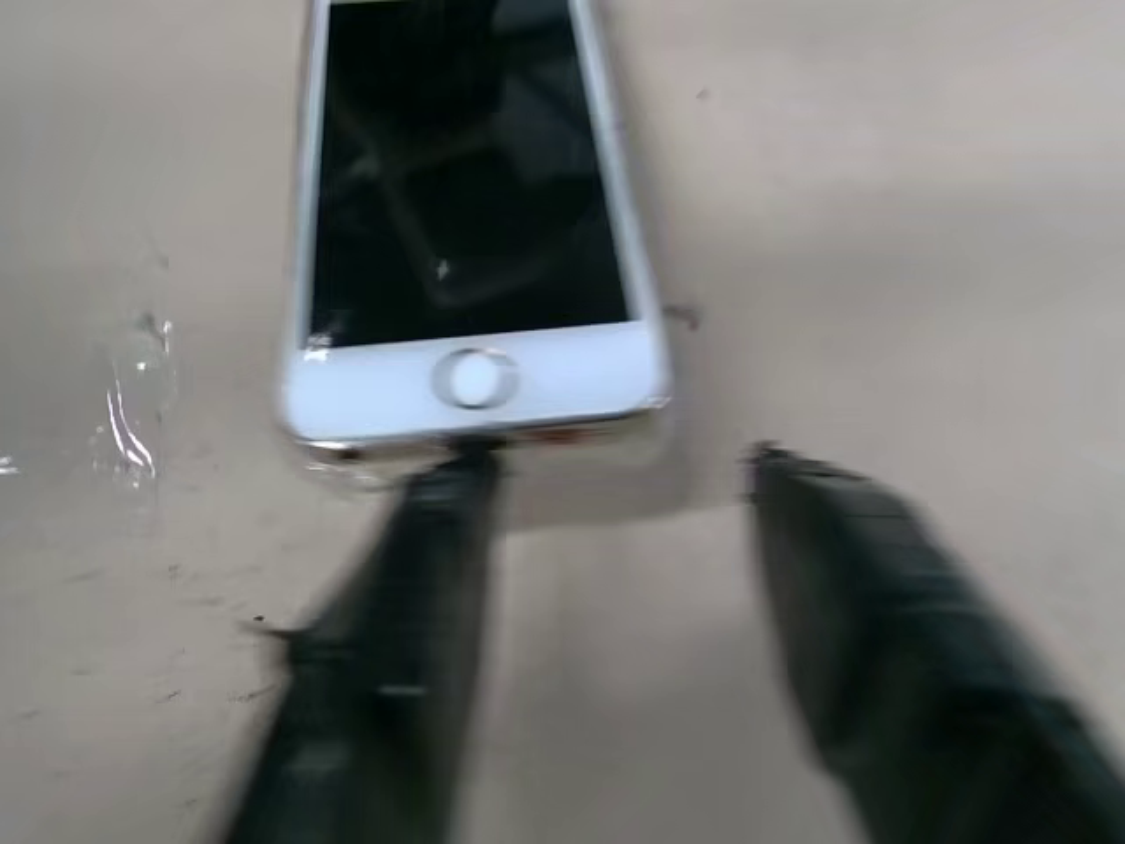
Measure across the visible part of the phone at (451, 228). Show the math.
Physical size ≈ 6.2 cm
Edges: (296, 228), (640, 228)
Size in the image = 640 − 296 = 344 px
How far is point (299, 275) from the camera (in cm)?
12.1
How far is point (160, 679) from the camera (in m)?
0.125
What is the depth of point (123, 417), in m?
0.135
